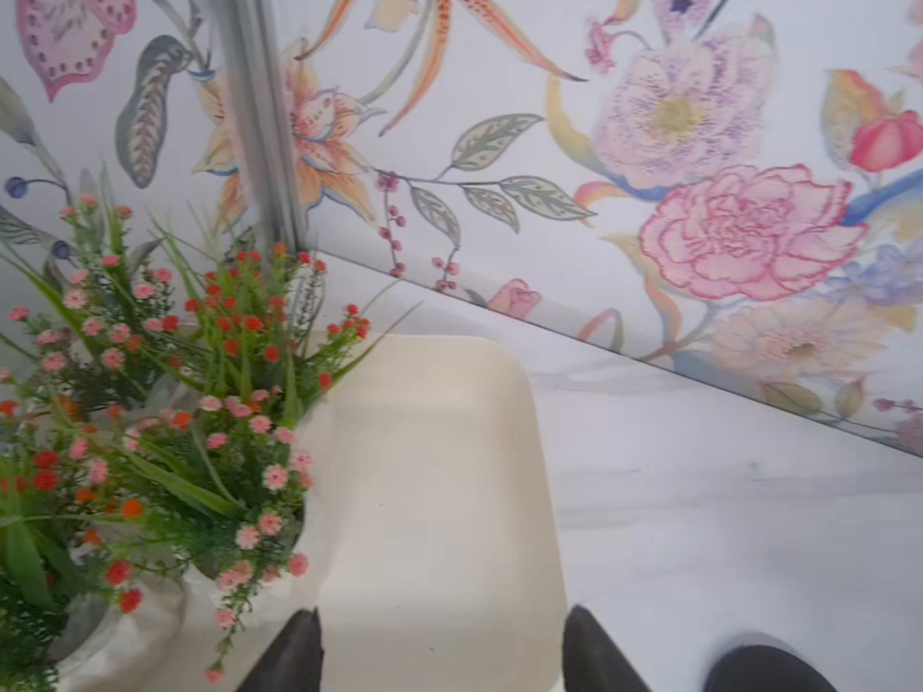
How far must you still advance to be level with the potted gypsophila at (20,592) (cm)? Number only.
8.9

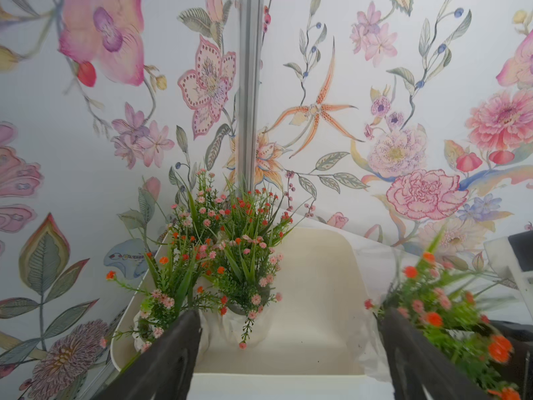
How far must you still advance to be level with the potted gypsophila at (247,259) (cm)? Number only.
18.0

